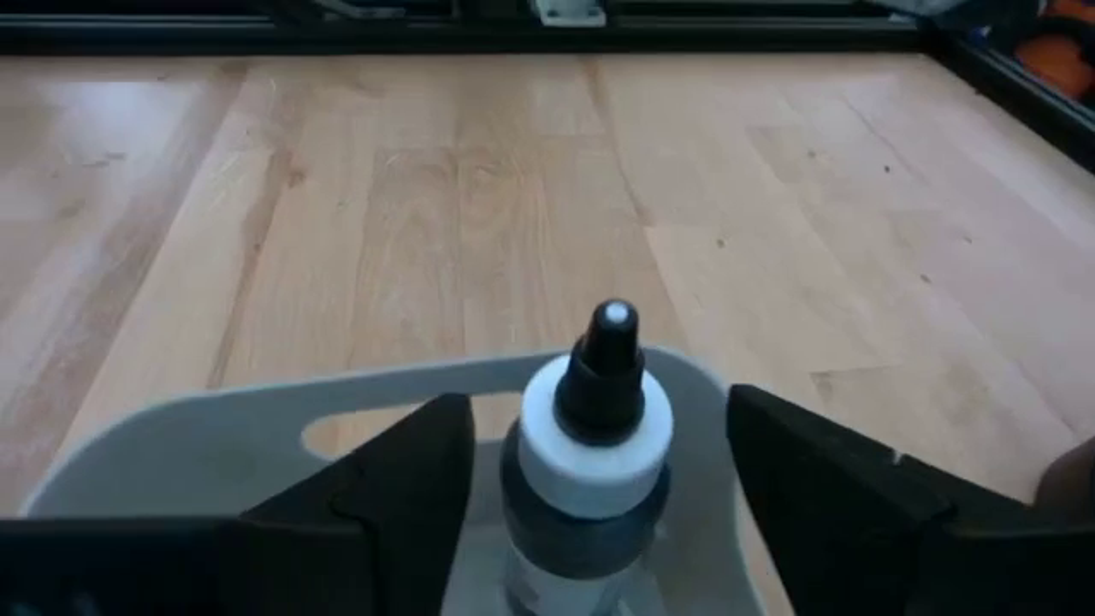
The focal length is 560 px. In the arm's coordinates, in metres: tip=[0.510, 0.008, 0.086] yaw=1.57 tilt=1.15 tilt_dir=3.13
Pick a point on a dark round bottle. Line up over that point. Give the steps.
Dark round bottle: at (582, 461)
Spot straight below the gripper: (604, 406)
Error right in the picture ≈ -0.005 m
Error up in the picture ≈ -0.016 m
Picture right, in the arm's axes = (cos(yaw), sin(yaw)) = (cos(1.57), sin(1.57)) = (0.001, 1.000)
Picture up, in the arm's axes = (-sin(yaw), cos(yaw)) = (-1.000, 0.001)
Move = error right × picture right + error up × picture up = -0.005 × (0.001, 1.000) + (-0.016) × (-1.000, 0.001) = (0.016, -0.005) m
Target = tip + move = (0.510, 0.008) + (0.016, -0.005) = (0.526, 0.003) m
Length of the move = √(0.016² + (-0.005)²) = 0.017 m
Lined up to begin with (within 0.02 m)? 0.017 < 0.02, so yes
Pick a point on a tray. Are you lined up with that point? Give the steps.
Tray: at (224, 449)
Spot straight below the gripper: (604, 406)
Error right in the picture ≈ -0.083 m
Error up in the picture ≈ 0.001 m
Picture right, in the arm's axes = (cos(yaw), sin(yaw)) = (cos(1.57), sin(1.57)) = (0.001, 1.000)
Picture up, in the arm's axes = (-sin(yaw), cos(yaw)) = (-1.000, 0.001)
Move = error right × picture right + error up × picture up = -0.083 × (0.001, 1.000) + 0.001 × (-1.000, 0.001) = (-0.001, -0.083) m
Target = tip + move = (0.510, 0.008) + (-0.001, -0.083) = (0.509, -0.075) m
Length of the move = √((-0.001)² + (-0.083)²) = 0.083 m
Lined up (within 0.02 m)? 0.083 ≥ 0.02, so no
